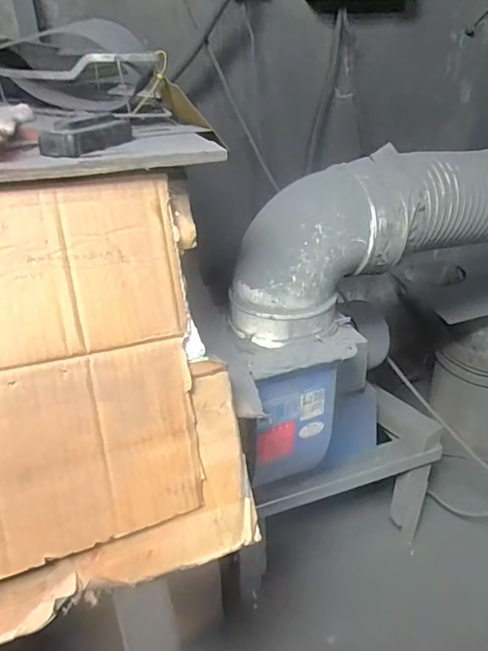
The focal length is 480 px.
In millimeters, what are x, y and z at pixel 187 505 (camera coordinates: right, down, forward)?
(-56, 177, 475)

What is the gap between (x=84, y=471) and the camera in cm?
43.2

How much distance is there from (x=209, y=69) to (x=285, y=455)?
0.922 m

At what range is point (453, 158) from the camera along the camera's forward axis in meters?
0.738

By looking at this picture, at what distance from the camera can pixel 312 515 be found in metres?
1.233

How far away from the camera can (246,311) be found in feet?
2.294

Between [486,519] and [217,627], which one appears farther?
[486,519]

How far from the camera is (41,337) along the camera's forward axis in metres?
0.423

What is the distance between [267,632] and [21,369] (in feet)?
3.140

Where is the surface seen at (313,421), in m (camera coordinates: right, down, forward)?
(0.113, 0.155, 0.774)

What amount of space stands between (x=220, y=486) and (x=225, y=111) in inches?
39.92

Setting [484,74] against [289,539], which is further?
[484,74]

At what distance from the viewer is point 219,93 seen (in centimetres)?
119.7

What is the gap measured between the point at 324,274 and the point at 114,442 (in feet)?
1.205

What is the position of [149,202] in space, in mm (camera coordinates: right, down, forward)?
(-92, -120, 470)

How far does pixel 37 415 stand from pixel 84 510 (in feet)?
0.314

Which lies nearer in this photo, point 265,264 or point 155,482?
point 155,482

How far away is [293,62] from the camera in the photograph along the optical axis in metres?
1.217

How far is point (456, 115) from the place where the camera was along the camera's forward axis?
1.450m

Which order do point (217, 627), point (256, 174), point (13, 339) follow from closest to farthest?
1. point (13, 339)
2. point (217, 627)
3. point (256, 174)

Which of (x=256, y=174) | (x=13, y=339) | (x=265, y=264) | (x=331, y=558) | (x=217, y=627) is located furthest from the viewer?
(x=256, y=174)

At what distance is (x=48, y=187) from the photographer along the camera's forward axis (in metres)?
0.441

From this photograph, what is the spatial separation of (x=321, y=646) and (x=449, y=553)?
391 mm
